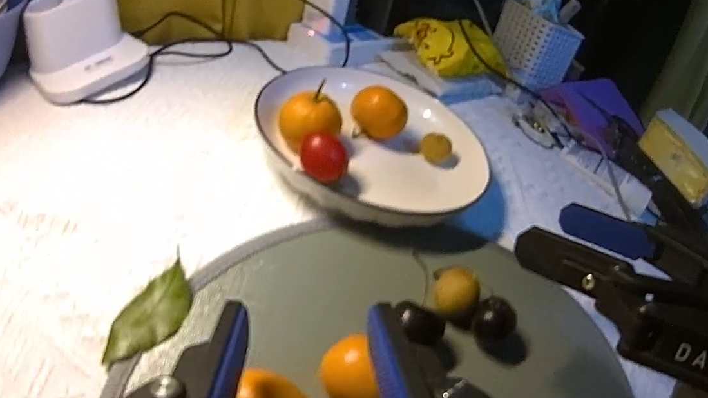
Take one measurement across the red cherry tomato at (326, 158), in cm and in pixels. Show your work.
Real size ≈ 2.9 cm
Endpoints: (301, 158), (348, 158)
Apparent size = 348 - 301 = 47 px
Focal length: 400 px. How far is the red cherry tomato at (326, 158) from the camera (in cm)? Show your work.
Depth = focal length × real size / apparent size = 400 × 2.9 / 47 = 24.7 cm
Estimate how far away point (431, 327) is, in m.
0.173
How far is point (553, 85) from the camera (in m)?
0.434
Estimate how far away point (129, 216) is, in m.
0.210
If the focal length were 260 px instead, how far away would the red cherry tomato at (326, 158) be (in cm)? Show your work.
Depth = focal length × real size / apparent size = 260 × 2.9 / 47 = 16.0 cm
